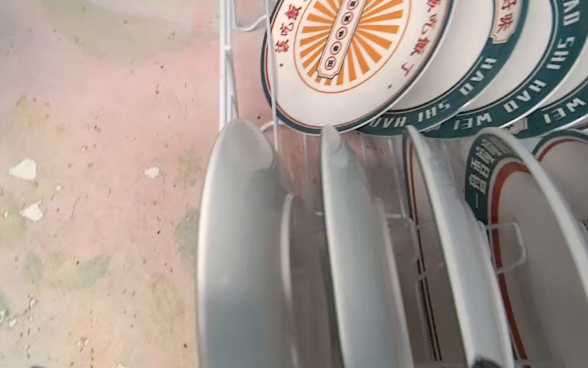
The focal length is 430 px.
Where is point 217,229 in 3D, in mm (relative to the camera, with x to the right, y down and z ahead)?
(-30, 16, 164)

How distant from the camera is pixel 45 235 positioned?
12.48 inches

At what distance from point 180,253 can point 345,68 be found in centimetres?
19.2

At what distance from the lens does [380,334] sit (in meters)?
0.174

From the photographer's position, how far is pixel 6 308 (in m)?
0.296

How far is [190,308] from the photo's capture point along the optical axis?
326 mm

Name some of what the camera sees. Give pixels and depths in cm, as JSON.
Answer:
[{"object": "plates", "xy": [490, 60], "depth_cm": 31.3}, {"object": "sunburst plate", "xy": [357, 24], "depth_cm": 34.9}]

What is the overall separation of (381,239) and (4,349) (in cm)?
26.6

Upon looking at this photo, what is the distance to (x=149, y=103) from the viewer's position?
0.374 metres

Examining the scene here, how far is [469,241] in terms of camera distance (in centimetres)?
19.9

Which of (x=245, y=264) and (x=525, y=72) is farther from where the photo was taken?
(x=525, y=72)

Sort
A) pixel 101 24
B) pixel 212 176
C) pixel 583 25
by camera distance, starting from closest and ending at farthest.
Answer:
pixel 212 176, pixel 583 25, pixel 101 24

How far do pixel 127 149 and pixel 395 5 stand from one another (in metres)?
0.245

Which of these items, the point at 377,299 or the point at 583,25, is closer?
the point at 377,299

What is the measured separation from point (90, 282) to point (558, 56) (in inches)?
15.01

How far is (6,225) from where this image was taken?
12.32 inches

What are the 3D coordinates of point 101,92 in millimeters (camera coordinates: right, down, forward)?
(-174, -77, 366)

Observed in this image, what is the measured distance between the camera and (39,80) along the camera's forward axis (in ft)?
1.169
